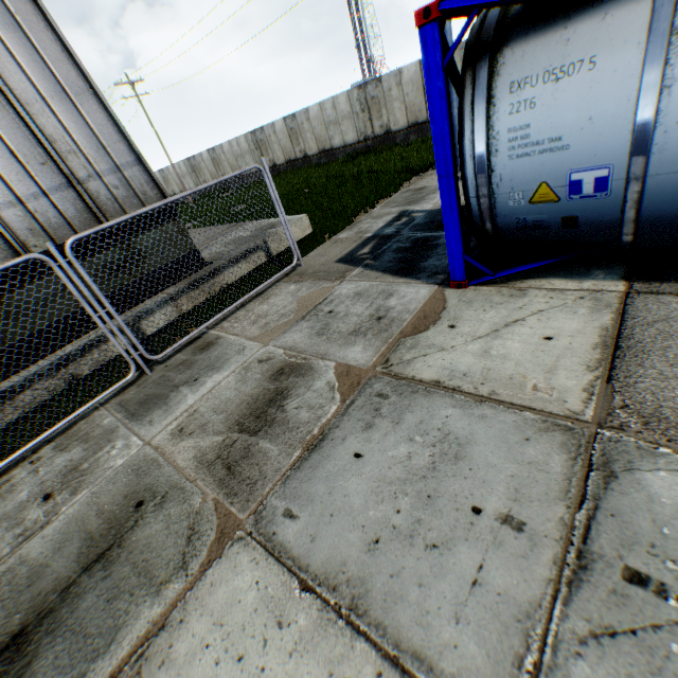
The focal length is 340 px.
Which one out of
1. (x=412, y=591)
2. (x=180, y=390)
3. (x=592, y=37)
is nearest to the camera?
(x=412, y=591)

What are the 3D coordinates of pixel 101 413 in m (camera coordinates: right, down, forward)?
(-3.42, 1.07, 4.88)

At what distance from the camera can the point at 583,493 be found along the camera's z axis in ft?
7.23

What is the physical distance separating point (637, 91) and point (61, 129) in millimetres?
8655

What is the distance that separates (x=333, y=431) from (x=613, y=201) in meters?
3.50

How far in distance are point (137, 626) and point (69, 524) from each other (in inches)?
61.8

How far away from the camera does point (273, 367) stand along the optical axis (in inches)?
178

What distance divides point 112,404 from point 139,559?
9.63 ft

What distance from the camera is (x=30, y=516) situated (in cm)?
357

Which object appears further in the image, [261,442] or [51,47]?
[51,47]

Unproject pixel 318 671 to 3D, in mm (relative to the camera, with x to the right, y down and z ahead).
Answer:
(-114, 1836, 1874)

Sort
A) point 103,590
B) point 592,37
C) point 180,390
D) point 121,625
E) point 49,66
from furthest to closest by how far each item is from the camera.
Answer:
point 49,66 → point 180,390 → point 592,37 → point 103,590 → point 121,625

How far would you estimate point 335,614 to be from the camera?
206 cm

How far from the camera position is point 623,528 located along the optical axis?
78.5 inches

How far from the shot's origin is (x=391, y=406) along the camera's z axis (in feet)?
10.9

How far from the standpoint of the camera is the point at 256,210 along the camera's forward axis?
49.2ft

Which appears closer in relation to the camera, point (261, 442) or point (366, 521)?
point (366, 521)

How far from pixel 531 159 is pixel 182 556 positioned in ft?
15.8

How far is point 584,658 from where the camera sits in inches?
64.0

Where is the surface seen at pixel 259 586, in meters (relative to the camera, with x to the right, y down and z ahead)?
(-0.55, 1.70, 2.33)

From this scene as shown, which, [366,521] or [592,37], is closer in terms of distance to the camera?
[366,521]

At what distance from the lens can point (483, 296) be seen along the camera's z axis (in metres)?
4.43

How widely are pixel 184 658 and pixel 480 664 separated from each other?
175 centimetres
